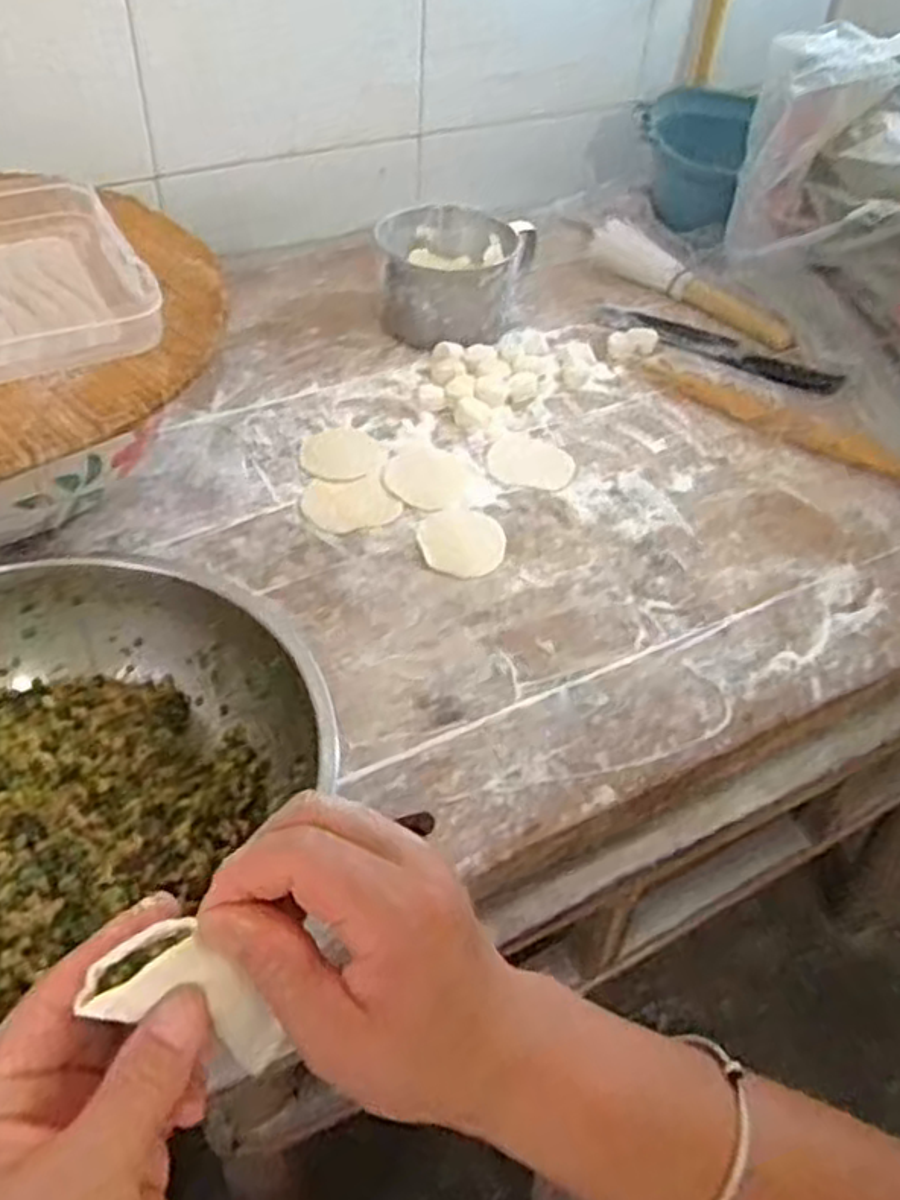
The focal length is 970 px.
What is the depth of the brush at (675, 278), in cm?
104.9
